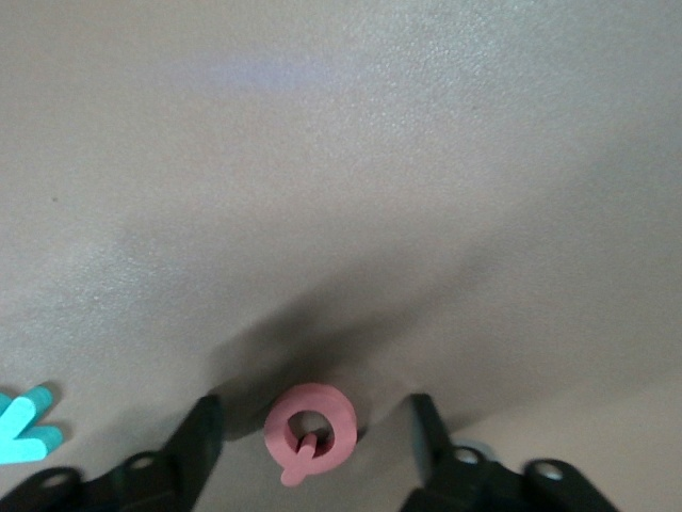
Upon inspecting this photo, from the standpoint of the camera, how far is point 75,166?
13.6cm

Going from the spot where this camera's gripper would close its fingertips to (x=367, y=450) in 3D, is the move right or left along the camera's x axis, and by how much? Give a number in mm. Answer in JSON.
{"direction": "right", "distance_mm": 20}

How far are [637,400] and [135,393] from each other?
184mm

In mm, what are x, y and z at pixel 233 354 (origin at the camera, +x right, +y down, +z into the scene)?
(-39, 35, 147)

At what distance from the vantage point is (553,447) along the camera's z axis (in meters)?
0.153

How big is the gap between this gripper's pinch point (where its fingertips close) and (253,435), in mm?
26

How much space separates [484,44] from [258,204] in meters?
0.087

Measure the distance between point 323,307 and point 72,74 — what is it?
4.35 inches

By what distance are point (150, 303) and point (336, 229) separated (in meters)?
0.070

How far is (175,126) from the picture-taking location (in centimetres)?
13.3

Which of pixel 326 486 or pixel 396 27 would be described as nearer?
pixel 396 27

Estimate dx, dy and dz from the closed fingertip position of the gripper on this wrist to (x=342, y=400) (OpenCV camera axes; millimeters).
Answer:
(11, -9, -18)

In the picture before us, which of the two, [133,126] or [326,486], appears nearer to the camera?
[133,126]

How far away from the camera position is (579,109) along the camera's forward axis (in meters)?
0.130

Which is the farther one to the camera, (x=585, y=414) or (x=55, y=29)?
(x=585, y=414)

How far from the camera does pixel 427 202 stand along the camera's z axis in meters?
0.136

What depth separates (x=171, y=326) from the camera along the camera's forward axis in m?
0.146

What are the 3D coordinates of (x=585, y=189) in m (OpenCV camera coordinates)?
(0.080, -0.022, 0.135)

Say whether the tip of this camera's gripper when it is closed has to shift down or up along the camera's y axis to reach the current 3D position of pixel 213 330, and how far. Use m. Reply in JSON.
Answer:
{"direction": "up", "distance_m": 0.034}

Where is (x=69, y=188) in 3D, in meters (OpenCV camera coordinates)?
(-0.092, -0.023, 0.137)

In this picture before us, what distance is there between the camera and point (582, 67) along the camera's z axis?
0.127 metres

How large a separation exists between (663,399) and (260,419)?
0.483 feet

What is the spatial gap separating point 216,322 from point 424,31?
0.385ft

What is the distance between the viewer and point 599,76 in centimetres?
12.8

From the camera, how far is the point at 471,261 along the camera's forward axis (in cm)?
14.0
